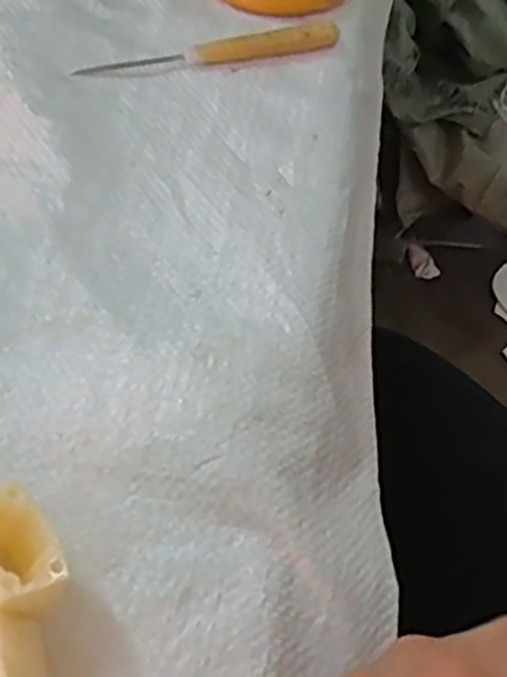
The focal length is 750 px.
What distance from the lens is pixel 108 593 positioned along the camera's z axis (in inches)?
10.25

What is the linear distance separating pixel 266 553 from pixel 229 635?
0.029 metres

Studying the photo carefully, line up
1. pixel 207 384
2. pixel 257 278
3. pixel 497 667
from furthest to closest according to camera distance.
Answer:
pixel 257 278, pixel 207 384, pixel 497 667

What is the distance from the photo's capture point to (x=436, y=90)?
932 millimetres

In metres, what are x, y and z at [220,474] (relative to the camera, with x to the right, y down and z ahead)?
(-0.012, 0.049, 0.274)

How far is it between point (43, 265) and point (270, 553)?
15.1 cm

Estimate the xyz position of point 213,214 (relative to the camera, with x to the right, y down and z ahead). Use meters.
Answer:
(-0.018, -0.055, 0.336)

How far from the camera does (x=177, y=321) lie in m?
0.306

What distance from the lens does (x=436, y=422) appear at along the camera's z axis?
51.7 centimetres

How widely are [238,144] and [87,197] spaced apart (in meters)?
0.076

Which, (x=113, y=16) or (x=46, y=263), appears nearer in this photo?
(x=46, y=263)

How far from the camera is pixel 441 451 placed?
52.1 centimetres

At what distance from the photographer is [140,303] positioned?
311 mm

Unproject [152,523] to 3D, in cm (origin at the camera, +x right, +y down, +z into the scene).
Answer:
(-3.6, 6.6, 27.2)

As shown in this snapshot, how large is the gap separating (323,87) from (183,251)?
12.2cm

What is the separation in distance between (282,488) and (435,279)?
3.054 feet

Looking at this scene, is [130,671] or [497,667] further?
[130,671]

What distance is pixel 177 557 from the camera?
0.267 metres

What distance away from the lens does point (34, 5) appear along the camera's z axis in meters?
0.397

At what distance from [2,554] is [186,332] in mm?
104

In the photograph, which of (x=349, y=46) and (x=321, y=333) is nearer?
(x=321, y=333)

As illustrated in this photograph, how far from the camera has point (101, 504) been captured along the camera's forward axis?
275mm

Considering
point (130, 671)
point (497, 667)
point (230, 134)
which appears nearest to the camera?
point (497, 667)
